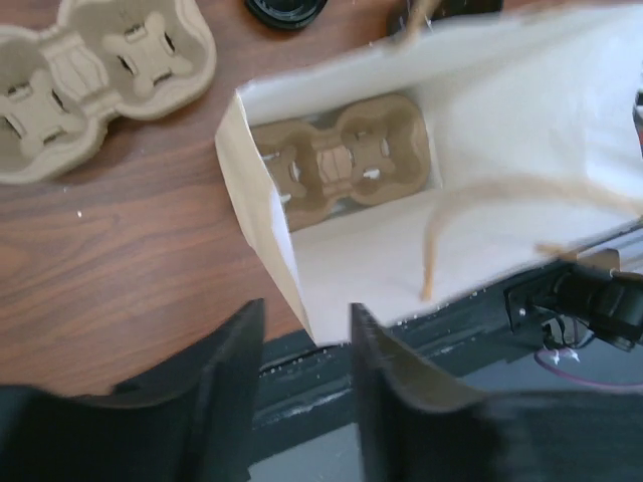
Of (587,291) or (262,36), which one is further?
(587,291)

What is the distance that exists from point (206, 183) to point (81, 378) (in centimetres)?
24.2

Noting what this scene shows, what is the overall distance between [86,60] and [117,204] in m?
0.14

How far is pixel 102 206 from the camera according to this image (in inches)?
15.02

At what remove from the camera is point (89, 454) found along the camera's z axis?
43mm

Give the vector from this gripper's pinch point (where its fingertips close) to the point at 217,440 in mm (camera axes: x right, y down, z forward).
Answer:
(-15, 16, -67)

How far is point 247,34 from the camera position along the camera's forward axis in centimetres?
39.0

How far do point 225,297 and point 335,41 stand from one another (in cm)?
30.2

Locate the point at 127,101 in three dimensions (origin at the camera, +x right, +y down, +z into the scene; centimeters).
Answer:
(-16.7, -11.9, 32.3)

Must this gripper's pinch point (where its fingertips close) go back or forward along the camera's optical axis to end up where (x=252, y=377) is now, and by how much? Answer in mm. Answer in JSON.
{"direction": "back", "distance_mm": 27}

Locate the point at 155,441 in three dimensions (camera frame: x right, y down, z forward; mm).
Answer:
(-23, 26, 52)

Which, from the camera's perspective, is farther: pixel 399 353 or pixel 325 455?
pixel 325 455

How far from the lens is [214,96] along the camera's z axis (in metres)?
0.39

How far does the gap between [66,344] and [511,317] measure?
54.5 cm

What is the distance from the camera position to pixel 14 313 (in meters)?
0.38

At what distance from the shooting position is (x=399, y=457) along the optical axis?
0.182 ft

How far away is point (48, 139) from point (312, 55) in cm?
26.1

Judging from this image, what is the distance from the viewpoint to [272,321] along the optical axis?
0.45 m

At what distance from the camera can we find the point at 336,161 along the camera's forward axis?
43.9cm

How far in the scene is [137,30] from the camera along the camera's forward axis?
1.116 feet

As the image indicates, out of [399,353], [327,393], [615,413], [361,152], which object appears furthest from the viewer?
[327,393]

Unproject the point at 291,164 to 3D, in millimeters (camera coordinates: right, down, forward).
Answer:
(-39, -87, 427)

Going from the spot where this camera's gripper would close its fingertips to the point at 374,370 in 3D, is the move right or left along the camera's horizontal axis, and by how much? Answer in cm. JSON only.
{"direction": "right", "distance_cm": 1.8}

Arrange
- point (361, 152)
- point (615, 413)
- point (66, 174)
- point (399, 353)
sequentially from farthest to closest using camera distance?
point (361, 152) → point (66, 174) → point (399, 353) → point (615, 413)

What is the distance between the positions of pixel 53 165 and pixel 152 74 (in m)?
0.12

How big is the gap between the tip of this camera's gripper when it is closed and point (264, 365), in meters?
0.34

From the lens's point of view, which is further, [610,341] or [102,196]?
[610,341]
